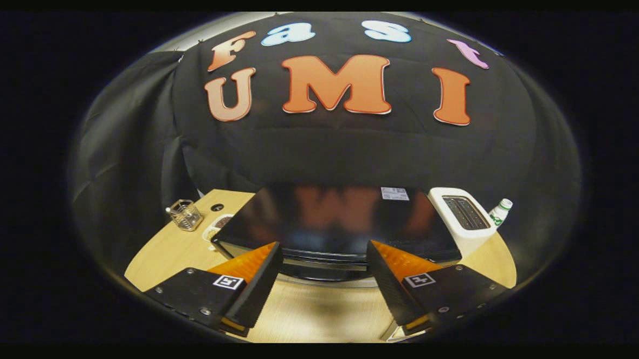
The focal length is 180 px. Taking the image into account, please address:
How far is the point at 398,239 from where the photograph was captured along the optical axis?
0.22 metres

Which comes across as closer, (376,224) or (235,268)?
(235,268)

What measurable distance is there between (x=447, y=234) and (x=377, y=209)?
134mm

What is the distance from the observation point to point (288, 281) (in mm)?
339

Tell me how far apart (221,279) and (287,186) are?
0.33m

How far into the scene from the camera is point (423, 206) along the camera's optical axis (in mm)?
291

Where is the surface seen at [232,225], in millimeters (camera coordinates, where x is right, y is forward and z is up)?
(-150, 268, -89)

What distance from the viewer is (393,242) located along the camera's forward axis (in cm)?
21.6

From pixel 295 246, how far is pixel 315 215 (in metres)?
0.08

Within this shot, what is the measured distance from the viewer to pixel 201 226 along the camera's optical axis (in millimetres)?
564

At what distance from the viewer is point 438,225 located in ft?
0.77

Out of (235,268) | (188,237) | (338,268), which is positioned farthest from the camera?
(188,237)

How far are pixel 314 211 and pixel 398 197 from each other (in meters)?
0.17

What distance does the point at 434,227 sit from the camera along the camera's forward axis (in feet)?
0.76

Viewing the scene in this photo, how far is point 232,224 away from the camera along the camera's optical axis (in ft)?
0.89

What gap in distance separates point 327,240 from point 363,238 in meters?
0.05

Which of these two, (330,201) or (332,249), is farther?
(330,201)

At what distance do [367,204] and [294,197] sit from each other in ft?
0.47

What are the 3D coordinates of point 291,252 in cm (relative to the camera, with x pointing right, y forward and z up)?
(-3.8, 21.7, -11.2)

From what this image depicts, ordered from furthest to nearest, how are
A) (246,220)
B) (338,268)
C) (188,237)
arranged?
(188,237) > (246,220) > (338,268)

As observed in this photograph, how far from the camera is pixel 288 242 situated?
233 millimetres
